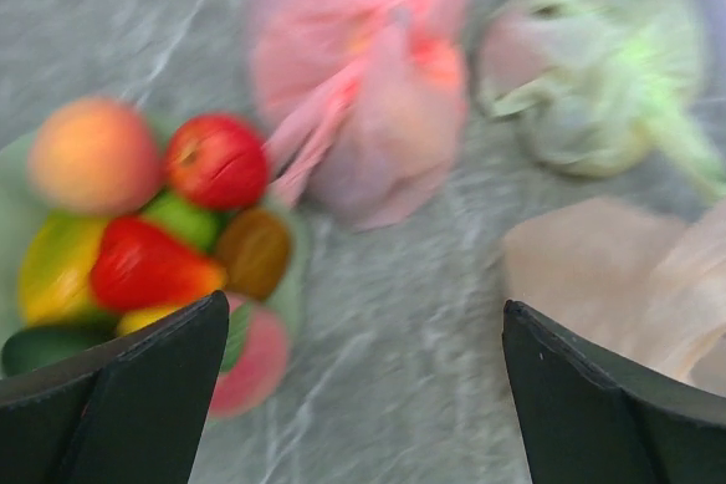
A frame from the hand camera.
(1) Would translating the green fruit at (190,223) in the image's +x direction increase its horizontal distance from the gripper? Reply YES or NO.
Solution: NO
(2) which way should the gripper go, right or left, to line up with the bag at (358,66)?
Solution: left
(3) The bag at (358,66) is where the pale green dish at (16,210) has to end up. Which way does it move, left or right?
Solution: right
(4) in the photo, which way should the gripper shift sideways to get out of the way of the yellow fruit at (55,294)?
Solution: right
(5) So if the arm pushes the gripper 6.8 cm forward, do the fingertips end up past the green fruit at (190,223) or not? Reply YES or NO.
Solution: NO
